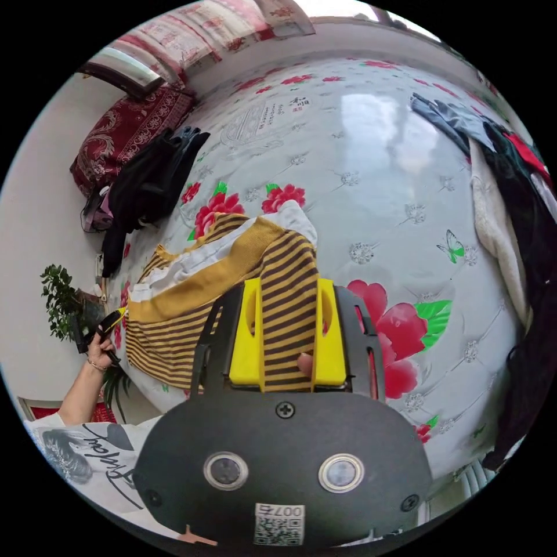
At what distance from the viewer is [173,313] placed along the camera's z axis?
0.331 m

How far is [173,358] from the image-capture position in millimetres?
339

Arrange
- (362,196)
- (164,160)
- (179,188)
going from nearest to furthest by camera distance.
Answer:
(362,196) → (164,160) → (179,188)

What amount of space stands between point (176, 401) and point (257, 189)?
2.037 feet

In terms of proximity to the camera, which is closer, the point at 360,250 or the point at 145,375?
the point at 360,250

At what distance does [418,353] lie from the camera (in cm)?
18.6

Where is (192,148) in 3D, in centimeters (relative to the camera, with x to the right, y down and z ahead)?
(-36.1, -56.1, 47.4)

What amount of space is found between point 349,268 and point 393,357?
16.2 centimetres

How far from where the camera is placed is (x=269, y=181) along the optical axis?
34.4cm

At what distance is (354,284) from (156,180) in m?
0.602

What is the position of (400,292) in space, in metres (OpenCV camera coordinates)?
(0.190, 0.014, 0.215)

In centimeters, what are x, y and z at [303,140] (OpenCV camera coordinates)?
(6.3, -38.3, 33.1)

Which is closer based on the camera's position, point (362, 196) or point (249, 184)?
point (362, 196)

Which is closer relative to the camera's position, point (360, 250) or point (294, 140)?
point (360, 250)

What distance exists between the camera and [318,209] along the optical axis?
0.288 m

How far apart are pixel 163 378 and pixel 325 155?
0.723 metres

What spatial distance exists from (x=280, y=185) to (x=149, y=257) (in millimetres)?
546

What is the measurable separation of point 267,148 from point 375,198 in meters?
0.333

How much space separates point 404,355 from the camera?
19.5 cm

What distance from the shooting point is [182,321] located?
324 millimetres

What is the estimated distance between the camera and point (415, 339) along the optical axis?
0.632ft

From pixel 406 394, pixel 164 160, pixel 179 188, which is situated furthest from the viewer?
pixel 179 188

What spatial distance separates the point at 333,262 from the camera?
0.862 ft
